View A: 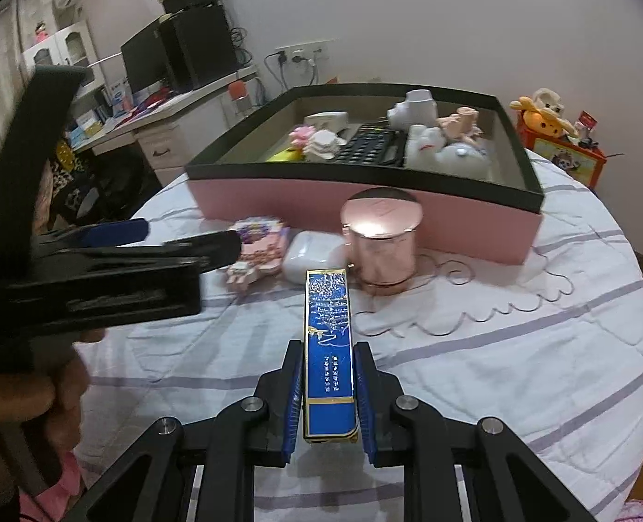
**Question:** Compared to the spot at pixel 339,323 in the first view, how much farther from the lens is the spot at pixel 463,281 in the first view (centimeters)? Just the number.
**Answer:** 5.4

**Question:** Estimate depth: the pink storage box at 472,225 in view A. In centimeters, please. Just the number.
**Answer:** 16.4

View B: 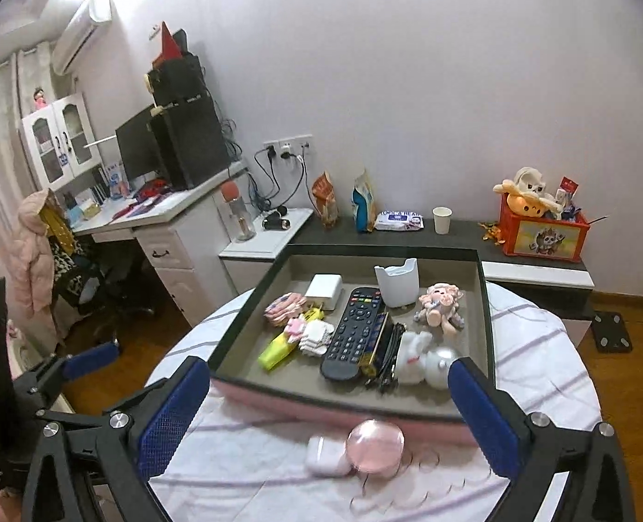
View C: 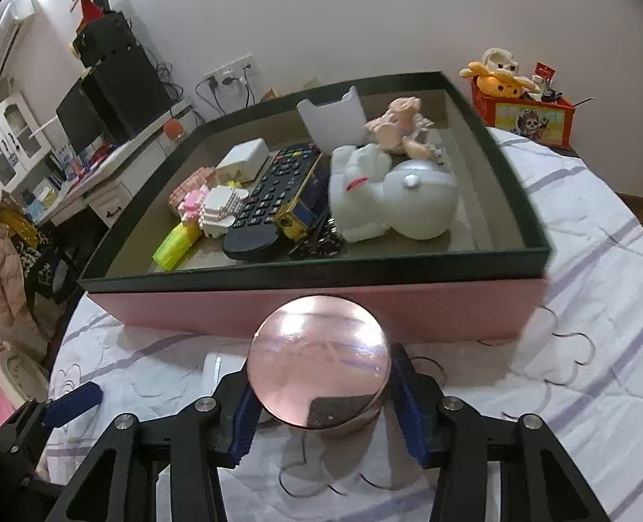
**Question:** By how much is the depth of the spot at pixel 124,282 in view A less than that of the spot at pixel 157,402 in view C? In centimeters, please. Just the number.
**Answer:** 5.8

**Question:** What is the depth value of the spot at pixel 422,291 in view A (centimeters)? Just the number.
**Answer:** 17.0

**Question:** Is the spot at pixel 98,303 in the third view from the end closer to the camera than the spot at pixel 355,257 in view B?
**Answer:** Yep

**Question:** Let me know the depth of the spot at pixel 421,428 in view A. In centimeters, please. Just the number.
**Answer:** 6.0

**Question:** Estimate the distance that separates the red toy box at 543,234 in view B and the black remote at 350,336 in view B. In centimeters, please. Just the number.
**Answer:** 86.6

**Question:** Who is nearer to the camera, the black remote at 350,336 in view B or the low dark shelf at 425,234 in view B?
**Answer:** black remote

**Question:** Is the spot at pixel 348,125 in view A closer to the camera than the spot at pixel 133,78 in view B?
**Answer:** Yep

